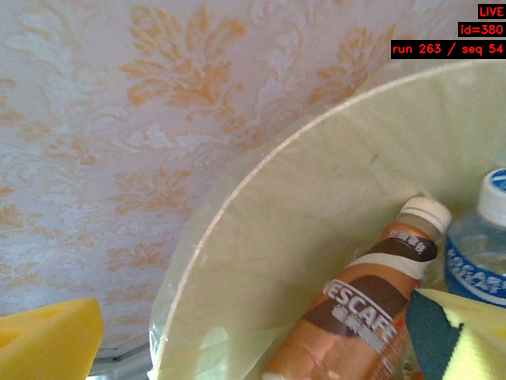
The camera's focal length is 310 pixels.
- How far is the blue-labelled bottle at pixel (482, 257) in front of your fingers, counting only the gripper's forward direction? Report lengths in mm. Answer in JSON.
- {"result_mm": 74}
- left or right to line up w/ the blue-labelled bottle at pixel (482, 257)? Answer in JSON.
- {"result": "right"}
